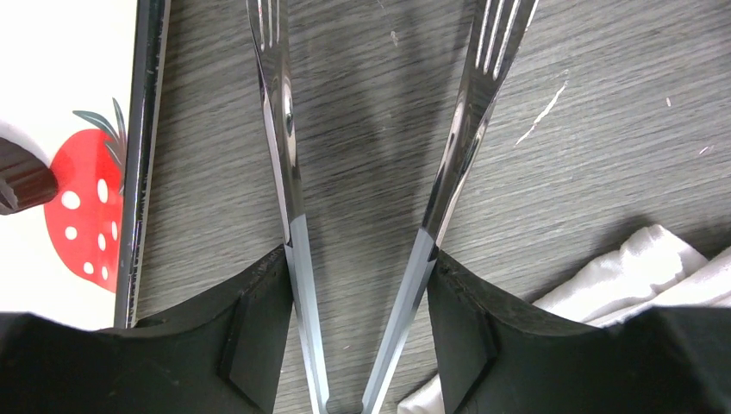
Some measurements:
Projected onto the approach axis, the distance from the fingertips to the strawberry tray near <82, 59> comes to 2.7 cm.
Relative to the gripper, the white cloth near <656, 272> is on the right.
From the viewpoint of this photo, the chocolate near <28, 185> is 12.6 cm away.
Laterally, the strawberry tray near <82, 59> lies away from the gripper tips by 8.5 cm left.
